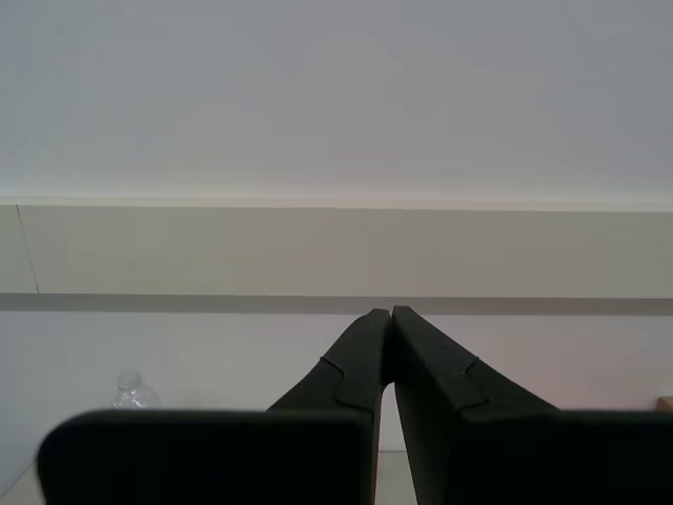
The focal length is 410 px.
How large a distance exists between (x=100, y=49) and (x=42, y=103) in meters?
0.085

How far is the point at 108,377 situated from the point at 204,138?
0.334 metres

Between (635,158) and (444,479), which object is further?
(635,158)

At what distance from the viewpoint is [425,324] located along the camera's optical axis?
92mm

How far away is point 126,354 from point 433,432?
0.540 m

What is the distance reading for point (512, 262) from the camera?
0.458m

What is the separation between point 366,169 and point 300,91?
10.5 cm

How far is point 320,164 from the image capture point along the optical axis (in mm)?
440

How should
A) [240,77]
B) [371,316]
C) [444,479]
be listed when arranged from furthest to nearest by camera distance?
[240,77]
[371,316]
[444,479]

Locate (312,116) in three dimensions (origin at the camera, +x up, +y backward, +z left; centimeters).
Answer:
(14.4, -42.5, 3.3)

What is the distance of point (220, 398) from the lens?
54.0cm

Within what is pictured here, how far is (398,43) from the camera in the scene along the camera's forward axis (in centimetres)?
40.3

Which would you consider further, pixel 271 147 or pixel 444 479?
pixel 271 147

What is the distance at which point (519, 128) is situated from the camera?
429mm

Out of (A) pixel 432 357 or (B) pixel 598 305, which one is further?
(B) pixel 598 305

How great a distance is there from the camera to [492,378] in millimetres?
66

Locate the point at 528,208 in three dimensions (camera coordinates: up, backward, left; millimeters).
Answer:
(50, -437, -195)

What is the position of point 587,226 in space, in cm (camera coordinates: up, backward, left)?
(3.2, -44.3, -26.2)

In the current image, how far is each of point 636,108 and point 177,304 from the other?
55.1 centimetres

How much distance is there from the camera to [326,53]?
0.406 metres

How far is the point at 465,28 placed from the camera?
400mm

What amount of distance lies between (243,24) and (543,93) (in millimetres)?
308

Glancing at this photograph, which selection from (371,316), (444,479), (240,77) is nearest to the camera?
(444,479)
